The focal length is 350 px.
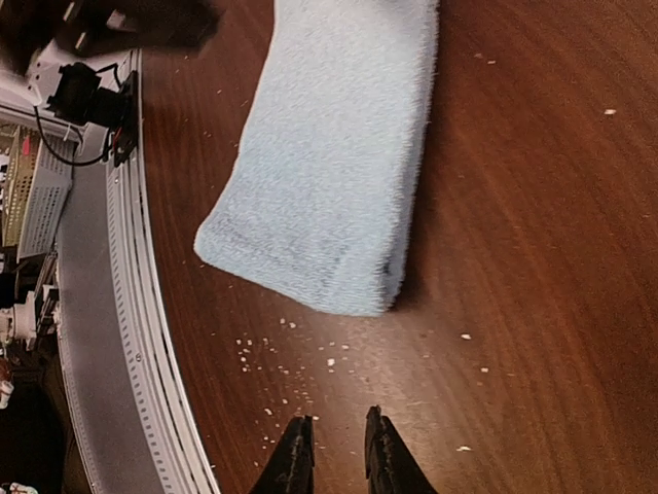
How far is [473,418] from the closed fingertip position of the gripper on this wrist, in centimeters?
11.5

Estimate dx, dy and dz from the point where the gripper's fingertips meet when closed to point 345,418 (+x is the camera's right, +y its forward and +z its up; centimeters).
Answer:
(0.6, 11.9, -6.0)

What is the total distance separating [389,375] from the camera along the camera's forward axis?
199mm

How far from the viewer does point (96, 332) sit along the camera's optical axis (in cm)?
46.9

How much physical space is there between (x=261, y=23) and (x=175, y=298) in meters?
0.308

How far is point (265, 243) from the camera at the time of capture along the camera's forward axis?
0.822ft

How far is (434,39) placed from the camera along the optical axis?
0.666ft

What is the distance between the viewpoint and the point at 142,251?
38.9 centimetres

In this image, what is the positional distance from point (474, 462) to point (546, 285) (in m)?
0.107

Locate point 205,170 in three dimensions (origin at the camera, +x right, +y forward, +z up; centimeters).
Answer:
(-13.0, 33.0, 7.5)

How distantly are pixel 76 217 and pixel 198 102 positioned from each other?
47.2 cm

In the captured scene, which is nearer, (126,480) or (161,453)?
(161,453)

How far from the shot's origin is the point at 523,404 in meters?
0.153

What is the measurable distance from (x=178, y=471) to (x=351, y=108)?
402mm

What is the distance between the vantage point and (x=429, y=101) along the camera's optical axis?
0.667 ft

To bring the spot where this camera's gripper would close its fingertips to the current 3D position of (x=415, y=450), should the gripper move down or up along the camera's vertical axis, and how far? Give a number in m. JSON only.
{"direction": "down", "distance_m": 0.069}

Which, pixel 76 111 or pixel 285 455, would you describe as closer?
pixel 285 455

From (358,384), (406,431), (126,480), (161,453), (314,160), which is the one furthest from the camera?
(126,480)

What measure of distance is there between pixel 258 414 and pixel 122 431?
1.039 ft

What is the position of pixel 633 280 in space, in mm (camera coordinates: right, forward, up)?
(151, 130, -18)

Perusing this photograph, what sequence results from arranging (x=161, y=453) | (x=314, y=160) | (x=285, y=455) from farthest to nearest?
(x=161, y=453) → (x=314, y=160) → (x=285, y=455)

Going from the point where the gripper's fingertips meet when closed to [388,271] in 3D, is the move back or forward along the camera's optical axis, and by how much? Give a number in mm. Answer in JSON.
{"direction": "forward", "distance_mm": 98}

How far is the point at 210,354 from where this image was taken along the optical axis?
0.964ft

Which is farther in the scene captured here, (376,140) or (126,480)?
(126,480)

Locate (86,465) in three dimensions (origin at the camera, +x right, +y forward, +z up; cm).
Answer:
(-53.1, 51.1, -47.3)

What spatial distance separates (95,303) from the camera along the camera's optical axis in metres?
0.478

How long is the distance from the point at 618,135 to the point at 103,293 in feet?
2.029
